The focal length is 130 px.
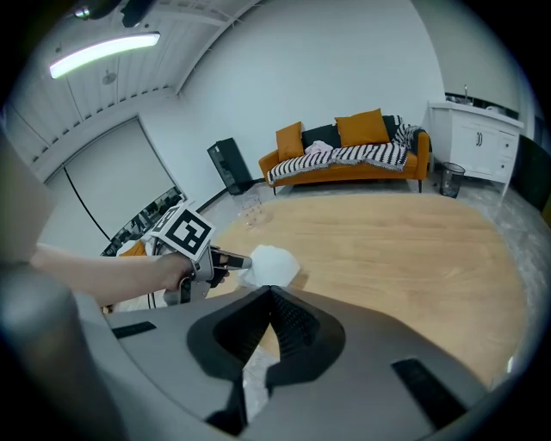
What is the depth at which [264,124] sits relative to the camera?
5.623 feet

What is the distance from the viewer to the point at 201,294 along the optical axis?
191 mm

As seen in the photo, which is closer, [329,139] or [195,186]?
[329,139]

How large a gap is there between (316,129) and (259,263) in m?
1.81

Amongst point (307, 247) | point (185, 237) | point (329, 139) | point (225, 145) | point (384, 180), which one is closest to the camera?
point (185, 237)

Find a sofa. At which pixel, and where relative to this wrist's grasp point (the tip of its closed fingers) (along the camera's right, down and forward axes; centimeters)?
(344,152), offset (70.5, -74.5, 96.2)

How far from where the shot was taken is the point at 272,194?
1.90m

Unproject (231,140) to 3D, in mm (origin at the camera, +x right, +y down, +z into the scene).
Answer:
(-754, -1526, 2103)

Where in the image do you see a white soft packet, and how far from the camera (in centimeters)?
[271, 265], 26.6 centimeters

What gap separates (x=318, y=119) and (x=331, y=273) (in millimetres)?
1860

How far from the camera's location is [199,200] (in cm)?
273.9

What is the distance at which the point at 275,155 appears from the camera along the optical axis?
160.5 cm

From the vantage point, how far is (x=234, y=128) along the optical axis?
197.5 cm

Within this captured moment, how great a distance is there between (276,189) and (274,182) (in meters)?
0.42

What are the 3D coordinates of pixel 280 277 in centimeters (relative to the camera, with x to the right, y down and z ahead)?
(1.6, 11.2, 25.8)

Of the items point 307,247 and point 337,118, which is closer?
point 307,247

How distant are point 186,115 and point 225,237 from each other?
10.933ft

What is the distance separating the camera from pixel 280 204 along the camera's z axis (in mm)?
570

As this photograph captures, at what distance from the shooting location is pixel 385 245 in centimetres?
23.9
